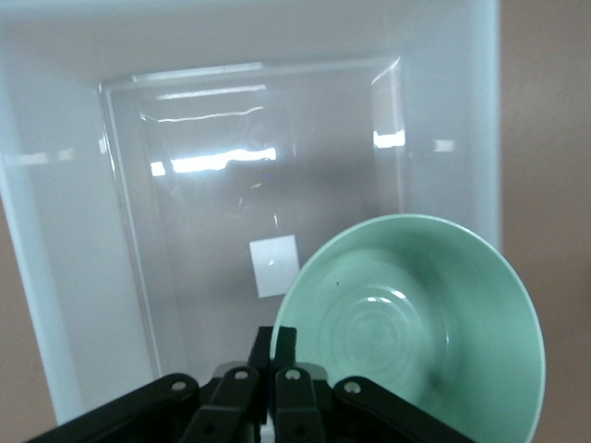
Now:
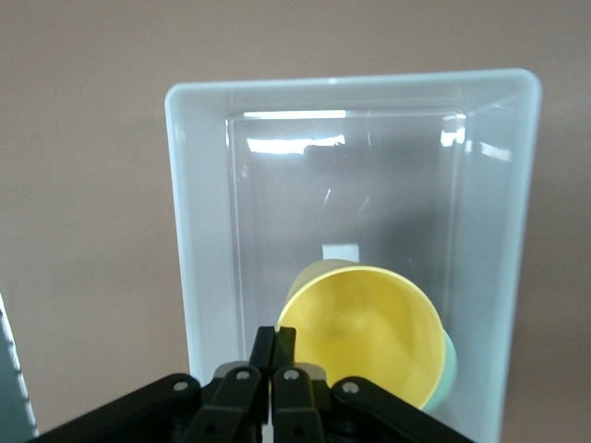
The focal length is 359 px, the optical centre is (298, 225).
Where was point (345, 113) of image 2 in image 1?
[257, 72]
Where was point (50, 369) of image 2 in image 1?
out of view
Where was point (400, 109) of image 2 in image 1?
[323, 62]
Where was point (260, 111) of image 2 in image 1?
[147, 76]
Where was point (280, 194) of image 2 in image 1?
[187, 183]
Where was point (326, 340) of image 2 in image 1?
hidden
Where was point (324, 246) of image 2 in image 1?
[252, 243]
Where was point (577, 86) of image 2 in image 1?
[510, 25]
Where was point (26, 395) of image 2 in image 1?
out of view
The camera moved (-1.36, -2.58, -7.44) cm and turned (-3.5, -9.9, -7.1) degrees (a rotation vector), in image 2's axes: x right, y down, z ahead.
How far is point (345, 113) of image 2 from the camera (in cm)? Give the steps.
Same point in image 1: (257, 72)
Lens distortion: small
With the camera's turn undone = (257, 72) rotated by (3.5, 9.9, 7.1) degrees = (340, 45)
Disparity in y = 45 - 113 = -68 px
Pixels from centre = 45 - 225 = -180 px
Depth = (focal length · move down - pixels from centre · move ahead) / disparity = (359 · (-2.58) - (-180) · (-7.44)) / (-68) = (-926.22 - 1339.2) / (-68) = -2265.42 / (-68) = 33.3 cm
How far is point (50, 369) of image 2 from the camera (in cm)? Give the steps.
Same point in image 1: out of view, so can't triangulate
Depth ≈ 43.2 cm
